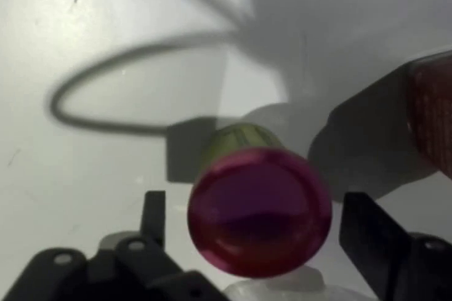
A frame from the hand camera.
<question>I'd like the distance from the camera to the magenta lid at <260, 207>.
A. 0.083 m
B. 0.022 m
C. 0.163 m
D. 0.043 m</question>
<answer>C.</answer>
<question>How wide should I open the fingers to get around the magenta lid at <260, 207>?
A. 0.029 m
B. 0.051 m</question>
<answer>B.</answer>
